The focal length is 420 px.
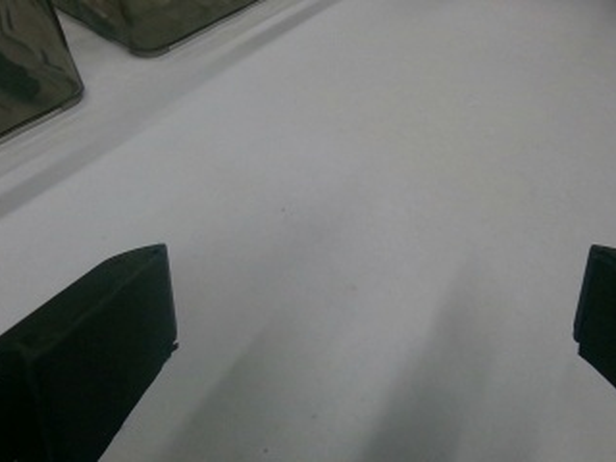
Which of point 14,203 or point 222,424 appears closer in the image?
point 222,424

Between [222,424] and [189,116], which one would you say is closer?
[222,424]

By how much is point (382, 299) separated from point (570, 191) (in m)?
0.107

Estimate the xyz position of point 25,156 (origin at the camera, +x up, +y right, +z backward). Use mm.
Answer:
(28, -105, -162)

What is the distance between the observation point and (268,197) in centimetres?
16.0

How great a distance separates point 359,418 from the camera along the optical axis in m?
0.116

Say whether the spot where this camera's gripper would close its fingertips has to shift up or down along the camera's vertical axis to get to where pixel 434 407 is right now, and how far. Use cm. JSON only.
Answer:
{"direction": "down", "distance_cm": 4.4}

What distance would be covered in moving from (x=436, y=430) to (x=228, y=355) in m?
0.063

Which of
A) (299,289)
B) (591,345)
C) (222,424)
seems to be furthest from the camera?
(299,289)

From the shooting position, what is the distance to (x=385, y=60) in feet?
0.729

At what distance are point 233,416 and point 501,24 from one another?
27.8 centimetres

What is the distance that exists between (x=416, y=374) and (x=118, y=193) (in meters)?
0.120

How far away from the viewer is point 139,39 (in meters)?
0.196

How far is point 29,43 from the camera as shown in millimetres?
153

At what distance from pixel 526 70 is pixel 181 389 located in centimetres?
24.0

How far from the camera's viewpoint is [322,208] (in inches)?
6.26

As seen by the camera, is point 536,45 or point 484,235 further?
point 536,45

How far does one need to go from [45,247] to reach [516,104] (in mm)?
218

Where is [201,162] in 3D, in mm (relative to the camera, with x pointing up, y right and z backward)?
(27, -42, -167)

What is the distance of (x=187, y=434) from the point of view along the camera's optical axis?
0.363ft

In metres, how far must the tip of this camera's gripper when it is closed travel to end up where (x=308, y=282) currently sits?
0.034

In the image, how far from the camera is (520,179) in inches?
7.03

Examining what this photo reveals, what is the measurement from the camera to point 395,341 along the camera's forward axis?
130 mm

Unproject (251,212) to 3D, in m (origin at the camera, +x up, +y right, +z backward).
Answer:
(0.007, -0.020, -0.155)

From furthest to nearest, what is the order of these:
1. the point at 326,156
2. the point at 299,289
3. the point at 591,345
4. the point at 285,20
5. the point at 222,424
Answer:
the point at 285,20 > the point at 326,156 > the point at 299,289 > the point at 222,424 > the point at 591,345

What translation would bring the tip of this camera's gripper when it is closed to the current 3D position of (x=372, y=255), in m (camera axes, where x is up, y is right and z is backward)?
(-0.001, 0.006, -0.036)

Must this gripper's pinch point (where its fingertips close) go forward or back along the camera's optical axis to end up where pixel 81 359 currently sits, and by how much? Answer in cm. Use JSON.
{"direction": "back", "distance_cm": 5.1}
